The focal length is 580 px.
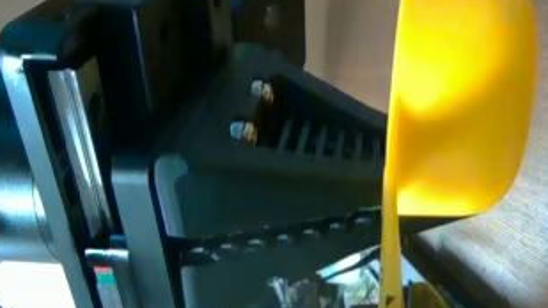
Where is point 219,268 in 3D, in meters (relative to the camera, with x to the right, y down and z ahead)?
(-0.012, 0.026, 0.139)

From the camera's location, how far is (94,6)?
0.417 feet

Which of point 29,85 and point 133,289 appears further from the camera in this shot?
point 133,289

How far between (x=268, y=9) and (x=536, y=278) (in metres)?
0.224

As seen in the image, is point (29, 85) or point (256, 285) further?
point (256, 285)

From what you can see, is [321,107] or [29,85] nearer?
[29,85]

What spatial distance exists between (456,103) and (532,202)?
0.776 feet

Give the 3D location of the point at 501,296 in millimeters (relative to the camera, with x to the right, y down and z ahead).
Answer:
(145, 91, 357)

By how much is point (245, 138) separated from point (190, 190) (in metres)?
0.018

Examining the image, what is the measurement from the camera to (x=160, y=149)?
0.419 ft

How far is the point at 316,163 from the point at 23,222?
69 mm

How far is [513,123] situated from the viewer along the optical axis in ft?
0.372

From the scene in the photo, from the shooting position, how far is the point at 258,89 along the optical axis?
152mm

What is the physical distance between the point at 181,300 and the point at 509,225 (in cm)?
25.7

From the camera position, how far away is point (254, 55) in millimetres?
166

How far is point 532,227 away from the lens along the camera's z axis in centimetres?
31.7

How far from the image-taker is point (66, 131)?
0.415 ft

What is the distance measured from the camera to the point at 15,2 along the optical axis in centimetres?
84.7

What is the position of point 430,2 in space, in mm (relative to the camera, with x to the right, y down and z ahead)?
(32, -31, 113)

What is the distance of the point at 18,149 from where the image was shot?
0.142m

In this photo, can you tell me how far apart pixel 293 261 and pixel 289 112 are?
0.042 m
